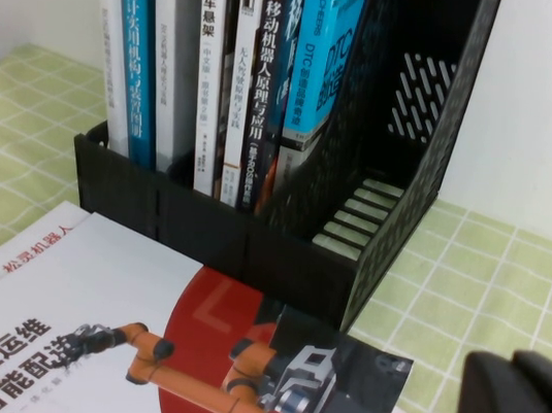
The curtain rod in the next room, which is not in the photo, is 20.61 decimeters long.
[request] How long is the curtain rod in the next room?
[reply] The curtain rod is 20.61 decimeters long.
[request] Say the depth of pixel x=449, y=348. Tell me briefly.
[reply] In this image, the depth of pixel x=449, y=348 is roughly 49.4 cm.
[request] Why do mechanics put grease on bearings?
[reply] Grease reduces friction and wear between the moving parts.
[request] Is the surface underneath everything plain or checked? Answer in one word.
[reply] Checked
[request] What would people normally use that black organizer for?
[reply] It is used to keep books or papers upright and tidy.
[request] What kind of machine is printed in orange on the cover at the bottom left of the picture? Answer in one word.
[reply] Robot
